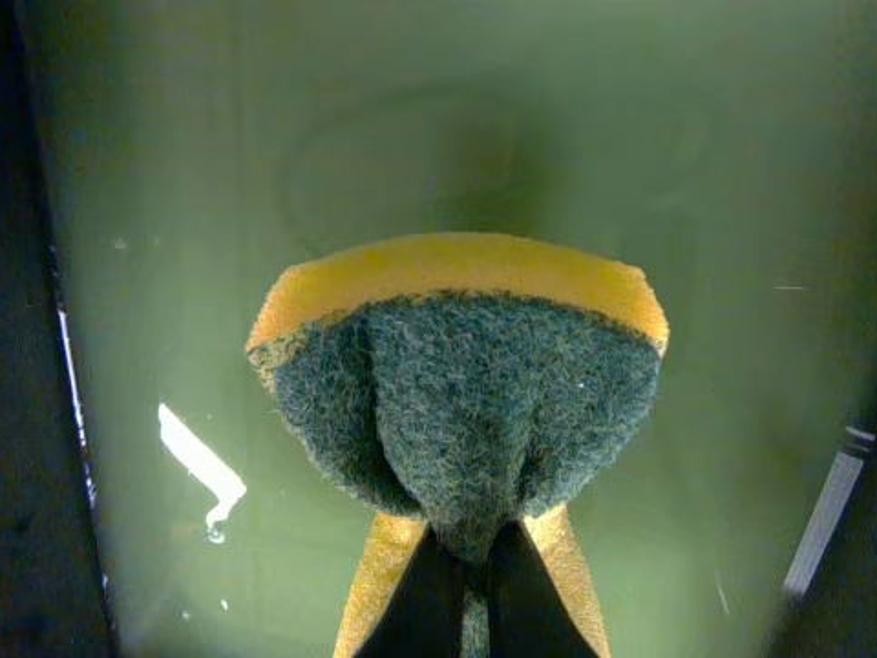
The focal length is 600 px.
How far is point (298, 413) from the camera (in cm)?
8.4
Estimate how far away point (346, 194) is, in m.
0.118
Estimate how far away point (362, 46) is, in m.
0.107
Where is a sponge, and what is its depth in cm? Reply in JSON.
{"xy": [454, 350], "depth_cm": 8.0}
